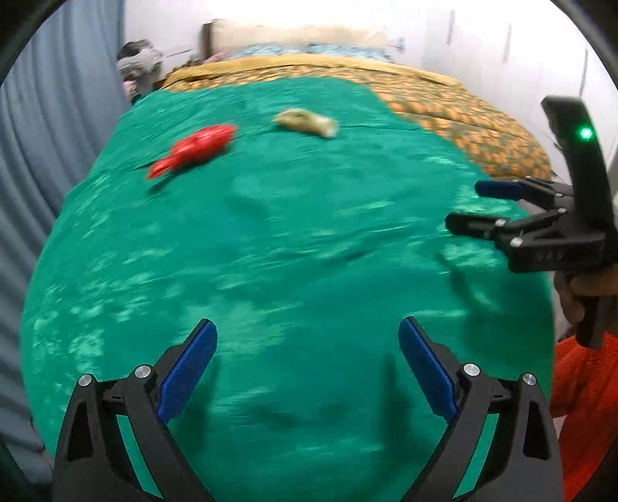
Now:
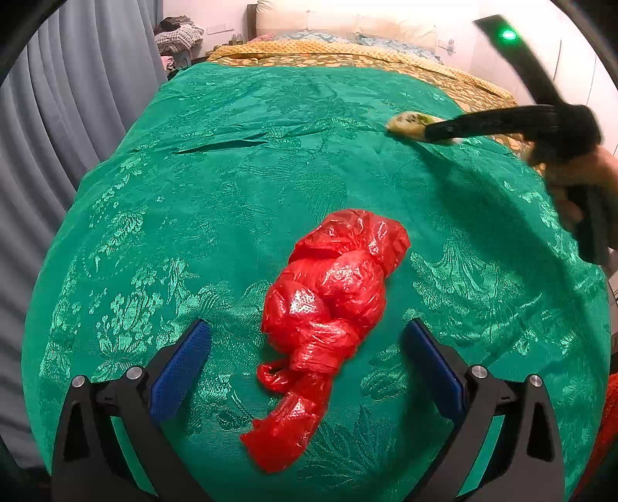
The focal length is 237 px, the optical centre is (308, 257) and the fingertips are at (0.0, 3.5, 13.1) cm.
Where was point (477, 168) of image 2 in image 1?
[364, 145]
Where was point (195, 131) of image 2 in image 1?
[147, 152]
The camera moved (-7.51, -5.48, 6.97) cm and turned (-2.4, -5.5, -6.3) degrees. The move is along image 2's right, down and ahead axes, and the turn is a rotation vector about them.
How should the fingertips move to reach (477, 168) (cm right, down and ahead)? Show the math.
Match in image 1: (364, 145)
Lens distortion: too large to triangulate
Depth ≈ 21.7 cm
Right of the camera ≈ 20.4 cm
Down from the camera ≈ -10.8 cm
From the fingertips = (right, down, depth) − fingertips = (20.4, -10.8, 21.7) − (0.0, 3.5, 13.1) = (20.4, -14.3, 8.6) cm
Would closing now pinch that exact spot? no
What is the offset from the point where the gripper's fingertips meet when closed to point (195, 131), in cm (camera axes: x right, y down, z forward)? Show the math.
Match in image 1: (147, 152)
Lens distortion: too large to triangulate
Depth ≈ 23.8 cm
Right of the camera ≈ -14.0 cm
Down from the camera ≈ -15.6 cm
From the fingertips = (right, down, depth) − fingertips = (-14.0, -15.6, 23.8) − (0.0, 3.5, 13.1) = (-14.0, -19.1, 10.7) cm
Would closing now pinch that exact spot? no
